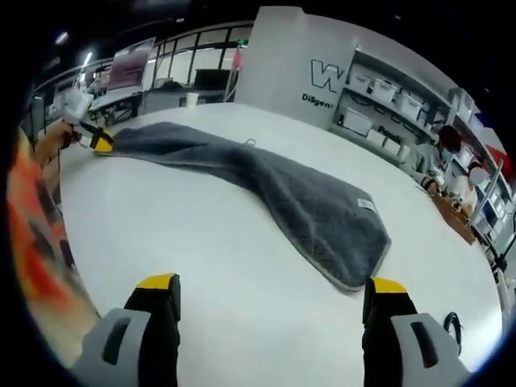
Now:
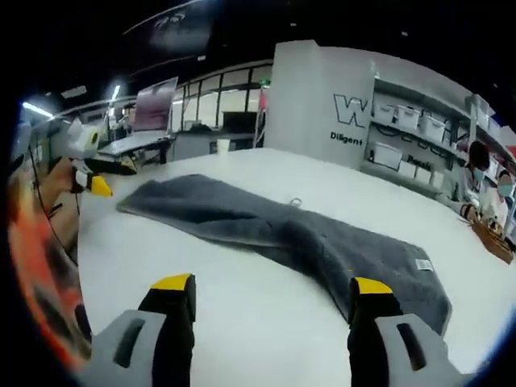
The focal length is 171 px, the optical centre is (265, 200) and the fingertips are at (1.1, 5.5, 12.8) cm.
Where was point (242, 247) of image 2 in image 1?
[198, 169]
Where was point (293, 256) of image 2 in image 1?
[241, 176]
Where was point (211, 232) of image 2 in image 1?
[173, 159]
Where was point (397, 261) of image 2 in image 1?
[338, 194]
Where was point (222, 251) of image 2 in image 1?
[181, 172]
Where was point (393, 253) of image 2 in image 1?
[335, 188]
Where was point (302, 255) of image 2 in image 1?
[249, 177]
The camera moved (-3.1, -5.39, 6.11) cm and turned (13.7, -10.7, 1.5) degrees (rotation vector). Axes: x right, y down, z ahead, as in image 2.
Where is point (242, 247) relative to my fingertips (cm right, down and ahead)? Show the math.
Match in image 1: (198, 169)
Lens distortion: too large to triangulate
Estimated depth ≈ 26.6 cm
Right of the camera ≈ -3.8 cm
Down from the camera ≈ 7.5 cm
From the fingertips = (right, down, depth) − fingertips = (-3.8, 7.5, 26.6) − (1.1, 5.5, 12.8) = (-4.9, 2.0, 13.8) cm
Between the fingers? no
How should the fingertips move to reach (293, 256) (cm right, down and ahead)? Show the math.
Match in image 1: (241, 176)
Lens distortion: too large to triangulate
Estimated depth ≈ 24.4 cm
Right of the camera ≈ 4.2 cm
Down from the camera ≈ 8.4 cm
From the fingertips = (right, down, depth) − fingertips = (4.2, 8.4, 24.4) − (1.1, 5.5, 12.8) = (3.1, 2.9, 11.6) cm
Between the fingers? no
